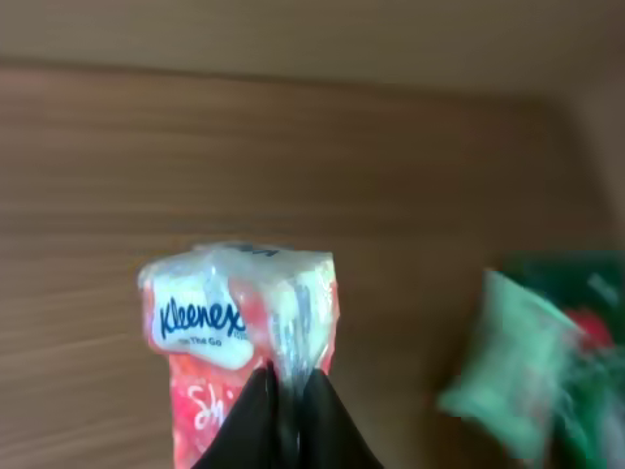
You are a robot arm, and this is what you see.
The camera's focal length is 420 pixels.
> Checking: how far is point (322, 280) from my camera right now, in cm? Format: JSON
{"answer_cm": 10.3}
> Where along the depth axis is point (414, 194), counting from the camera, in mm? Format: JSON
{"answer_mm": 368}
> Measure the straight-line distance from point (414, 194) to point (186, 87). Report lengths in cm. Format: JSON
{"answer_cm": 20.3}
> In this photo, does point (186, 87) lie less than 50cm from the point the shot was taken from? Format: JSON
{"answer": true}
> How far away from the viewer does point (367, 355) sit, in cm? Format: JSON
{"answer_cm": 30.3}
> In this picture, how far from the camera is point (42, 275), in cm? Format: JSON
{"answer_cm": 22.0}
